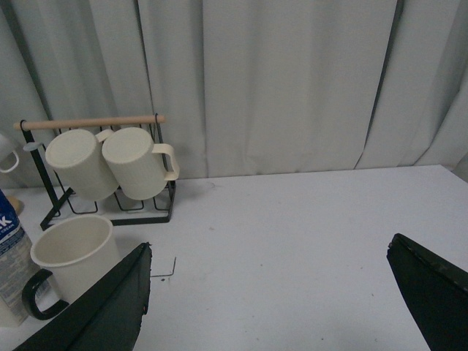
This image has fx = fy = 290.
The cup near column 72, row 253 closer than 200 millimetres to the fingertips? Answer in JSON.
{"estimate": false}
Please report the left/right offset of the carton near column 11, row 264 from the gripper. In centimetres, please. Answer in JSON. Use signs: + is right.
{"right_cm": -25.9}
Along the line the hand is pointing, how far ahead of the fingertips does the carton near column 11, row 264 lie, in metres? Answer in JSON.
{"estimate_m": 0.156}
